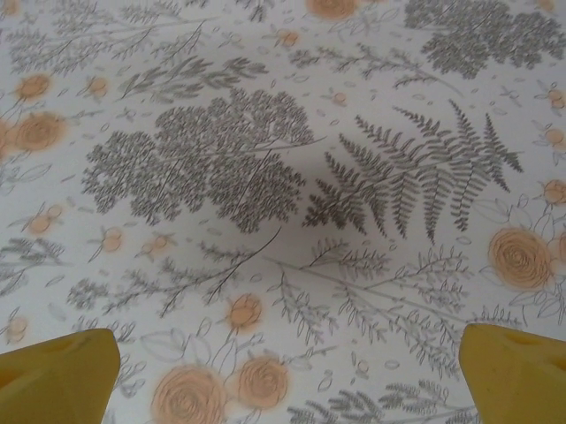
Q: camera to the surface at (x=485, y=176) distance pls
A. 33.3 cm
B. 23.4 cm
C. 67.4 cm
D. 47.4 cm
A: B
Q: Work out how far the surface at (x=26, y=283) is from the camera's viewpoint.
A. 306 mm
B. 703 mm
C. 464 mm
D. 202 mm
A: D
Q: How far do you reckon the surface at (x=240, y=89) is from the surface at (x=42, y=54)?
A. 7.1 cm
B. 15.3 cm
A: B
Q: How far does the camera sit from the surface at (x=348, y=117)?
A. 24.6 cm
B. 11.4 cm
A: A
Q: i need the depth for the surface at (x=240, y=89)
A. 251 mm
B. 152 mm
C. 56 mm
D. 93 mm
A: A
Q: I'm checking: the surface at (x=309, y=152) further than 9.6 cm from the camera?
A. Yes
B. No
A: A
